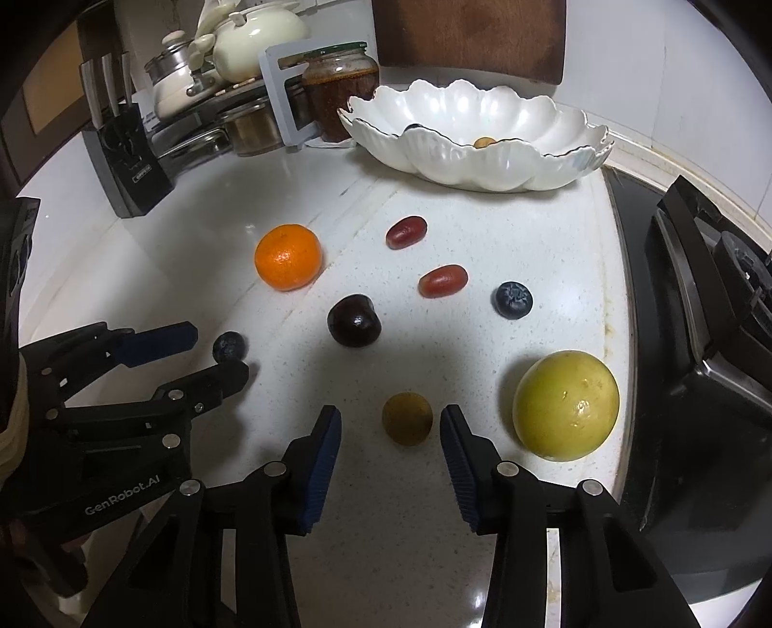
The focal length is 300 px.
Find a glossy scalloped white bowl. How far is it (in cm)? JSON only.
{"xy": [424, 129], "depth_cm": 16.2}
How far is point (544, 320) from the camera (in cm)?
15.8
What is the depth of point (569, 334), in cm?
15.2
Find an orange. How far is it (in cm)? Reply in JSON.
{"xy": [288, 256], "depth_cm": 16.9}
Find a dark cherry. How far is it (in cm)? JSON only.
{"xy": [352, 319], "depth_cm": 14.8}
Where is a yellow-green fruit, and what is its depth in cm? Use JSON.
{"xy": [567, 397], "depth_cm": 9.2}
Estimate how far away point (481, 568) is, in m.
0.093
